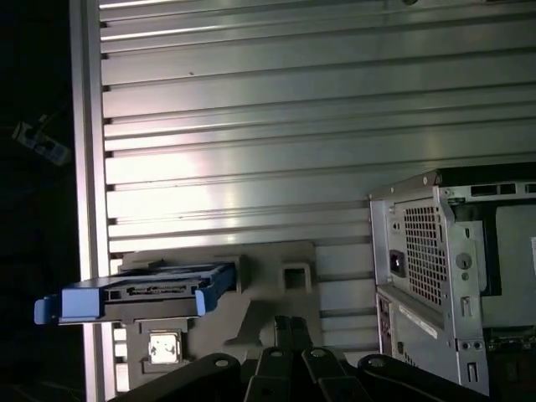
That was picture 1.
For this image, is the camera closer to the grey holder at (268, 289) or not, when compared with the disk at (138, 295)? No.
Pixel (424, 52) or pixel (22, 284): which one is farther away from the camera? Pixel (22, 284) is the more distant one.
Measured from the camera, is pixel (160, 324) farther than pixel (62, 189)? No.
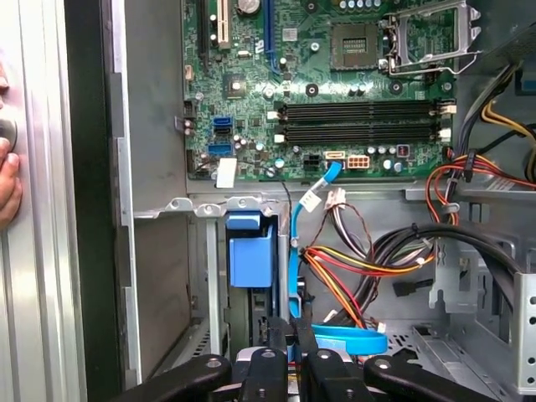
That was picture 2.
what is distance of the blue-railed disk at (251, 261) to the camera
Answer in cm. Depth: 17.7 cm.
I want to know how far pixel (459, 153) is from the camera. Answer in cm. 28.8 cm from the camera.
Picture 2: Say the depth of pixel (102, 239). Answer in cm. Close to 16.6 cm.
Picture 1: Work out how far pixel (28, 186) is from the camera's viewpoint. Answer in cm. Approximately 122.7 cm.
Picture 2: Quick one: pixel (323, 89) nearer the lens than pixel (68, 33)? No.
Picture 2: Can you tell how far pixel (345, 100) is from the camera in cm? 30.4 cm.
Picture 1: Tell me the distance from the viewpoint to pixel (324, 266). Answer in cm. 36.9 cm or so.
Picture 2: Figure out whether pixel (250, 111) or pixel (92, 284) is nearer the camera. Pixel (92, 284) is nearer the lens.
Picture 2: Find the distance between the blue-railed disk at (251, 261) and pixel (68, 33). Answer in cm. Close to 14.4 cm.
